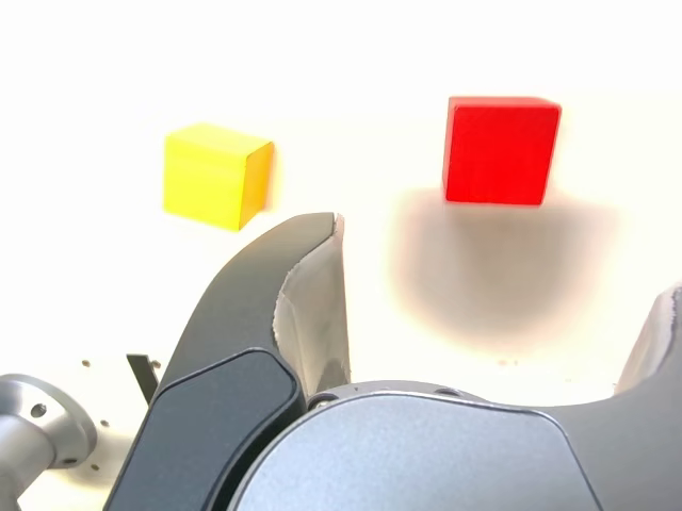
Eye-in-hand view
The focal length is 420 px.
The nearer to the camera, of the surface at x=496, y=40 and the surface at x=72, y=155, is the surface at x=496, y=40.
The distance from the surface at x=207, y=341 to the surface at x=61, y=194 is 9.6 in.
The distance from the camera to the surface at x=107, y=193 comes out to 9.9 in.
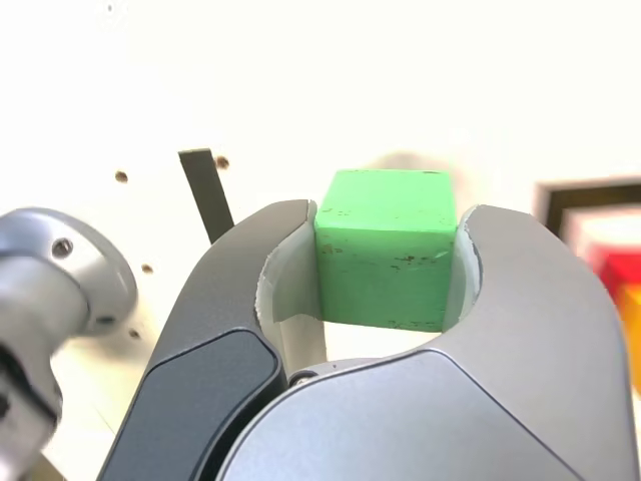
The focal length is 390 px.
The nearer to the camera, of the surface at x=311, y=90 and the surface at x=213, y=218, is the surface at x=311, y=90.
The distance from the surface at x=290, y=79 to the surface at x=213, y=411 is 5.7 in.
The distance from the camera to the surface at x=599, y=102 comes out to 6.1 in.
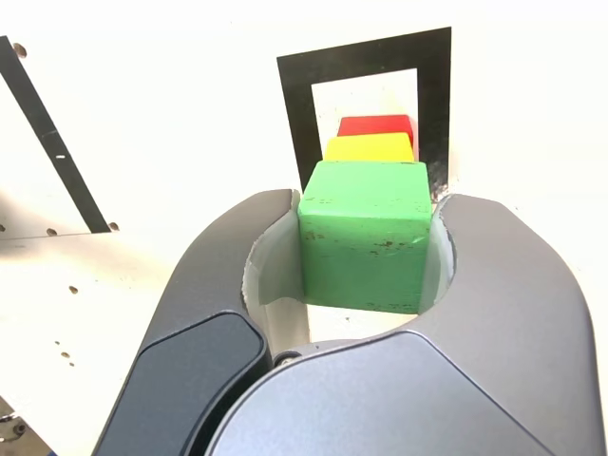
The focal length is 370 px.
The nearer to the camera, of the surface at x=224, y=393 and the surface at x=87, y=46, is the surface at x=224, y=393.
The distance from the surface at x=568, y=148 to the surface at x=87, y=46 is 11.8 in.
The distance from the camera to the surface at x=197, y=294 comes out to 3.1 in.
